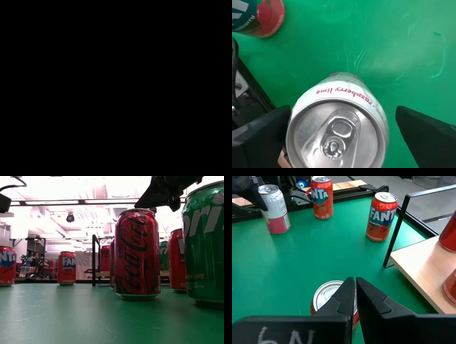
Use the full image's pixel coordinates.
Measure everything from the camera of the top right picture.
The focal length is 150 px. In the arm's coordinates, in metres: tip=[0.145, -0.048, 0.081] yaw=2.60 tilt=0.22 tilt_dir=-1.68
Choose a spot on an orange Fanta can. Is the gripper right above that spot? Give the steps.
Orange Fanta can: pixel (245, 16)
Going straight down, the gripper lands at: (343, 111)
Gap right in the picture ≈ -0.086 m
Gap up in the picture ≈ 0.075 m
Picture right, in the arm's axes = (cos(yaw), sin(yaw)) = (cos(2.60), sin(2.60)) = (-0.857, 0.516)
Picture up, in the arm's axes = (-sin(yaw), cos(yaw)) = (-0.516, -0.857)
Move = gap right · picture right + gap up · picture up = -0.086 · (-0.857, 0.516) + 0.075 · (-0.516, -0.857) = (0.035, -0.109) m
Goal = tip + move = (0.145, -0.048) + (0.035, -0.109) = (0.180, -0.157) m
Length of the move = √(0.035² + (-0.109)²) = 0.114 m
Lined up (within 0.02 m)? 0.114 ≥ 0.02, so no
